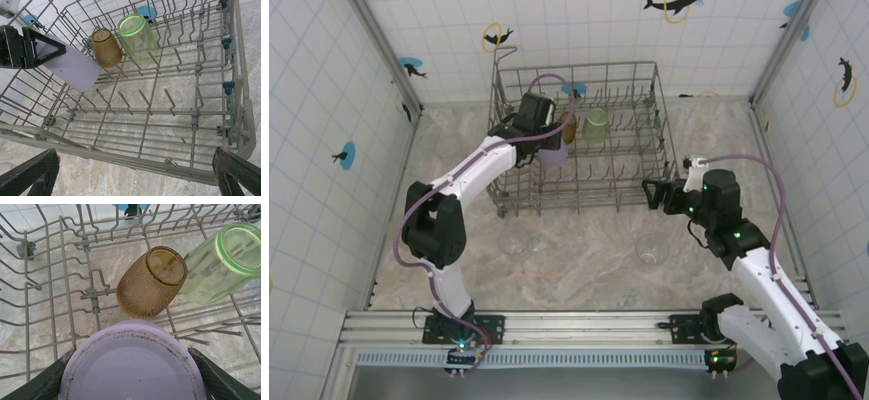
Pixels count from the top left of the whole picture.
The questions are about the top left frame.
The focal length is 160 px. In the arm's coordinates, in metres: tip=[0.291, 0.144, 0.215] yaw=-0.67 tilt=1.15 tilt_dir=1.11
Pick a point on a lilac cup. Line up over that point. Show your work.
Lilac cup: pixel (74, 67)
Spot straight below the gripper: (193, 194)
Offset right in the image: about -0.172 m
Offset up in the image: about 0.229 m
Image right, in the arm's axes = (cos(yaw), sin(yaw)) = (cos(-0.67), sin(-0.67)) = (0.784, -0.621)
Image up, in the arm's axes = (-sin(yaw), cos(yaw)) = (0.621, 0.784)
Move = offset right * image right + offset up * image up = -0.172 * (0.784, -0.621) + 0.229 * (0.621, 0.784) = (0.007, 0.286) m
Target = tip + move = (0.291, 0.144) + (0.007, 0.286) = (0.298, 0.430) m
Length of the move = sqrt(0.007^2 + 0.286^2) = 0.286 m
Lined up before the move (within 0.02 m)? 0.286 >= 0.02, so no
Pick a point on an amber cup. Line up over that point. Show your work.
Amber cup: pixel (106, 46)
Spot straight below the gripper: (193, 194)
Offset right in the image: about -0.118 m
Offset up in the image: about 0.306 m
Image right, in the arm's axes = (cos(yaw), sin(yaw)) = (cos(-0.67), sin(-0.67)) = (0.784, -0.621)
Image up, in the arm's axes = (-sin(yaw), cos(yaw)) = (0.621, 0.784)
Move = offset right * image right + offset up * image up = -0.118 * (0.784, -0.621) + 0.306 * (0.621, 0.784) = (0.098, 0.313) m
Target = tip + move = (0.291, 0.144) + (0.098, 0.313) = (0.389, 0.457) m
Length of the move = sqrt(0.098^2 + 0.313^2) = 0.328 m
Lined up before the move (within 0.02 m)? 0.328 >= 0.02, so no
